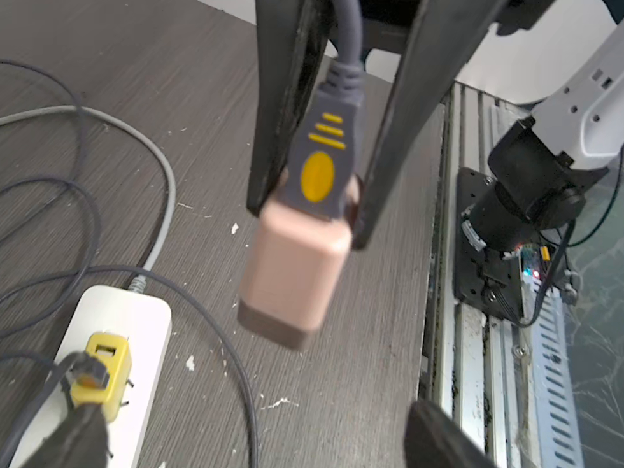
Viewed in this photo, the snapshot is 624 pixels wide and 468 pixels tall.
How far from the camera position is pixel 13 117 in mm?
419

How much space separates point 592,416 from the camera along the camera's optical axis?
46.1cm

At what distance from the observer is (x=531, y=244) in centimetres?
55.1

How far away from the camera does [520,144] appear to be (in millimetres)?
445

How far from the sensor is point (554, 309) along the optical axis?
0.526 metres

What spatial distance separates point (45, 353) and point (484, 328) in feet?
1.371

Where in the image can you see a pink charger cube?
(286, 277)

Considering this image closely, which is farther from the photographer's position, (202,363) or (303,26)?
(202,363)

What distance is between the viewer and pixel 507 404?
1.432 ft

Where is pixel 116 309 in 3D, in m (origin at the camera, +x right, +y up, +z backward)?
(-0.155, -0.056, -0.324)

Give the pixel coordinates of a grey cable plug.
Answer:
(323, 163)

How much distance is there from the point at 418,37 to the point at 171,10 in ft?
2.172

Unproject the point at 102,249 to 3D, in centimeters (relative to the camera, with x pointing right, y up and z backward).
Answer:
(-19.7, -1.4, -37.9)

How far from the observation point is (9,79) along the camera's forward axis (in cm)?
45.3

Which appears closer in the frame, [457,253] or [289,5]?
[289,5]

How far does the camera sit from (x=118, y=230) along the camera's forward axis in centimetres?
39.5

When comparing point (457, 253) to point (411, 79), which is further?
point (457, 253)

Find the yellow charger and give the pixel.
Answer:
(97, 395)

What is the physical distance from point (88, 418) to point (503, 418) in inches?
16.34

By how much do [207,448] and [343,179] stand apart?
0.279 meters
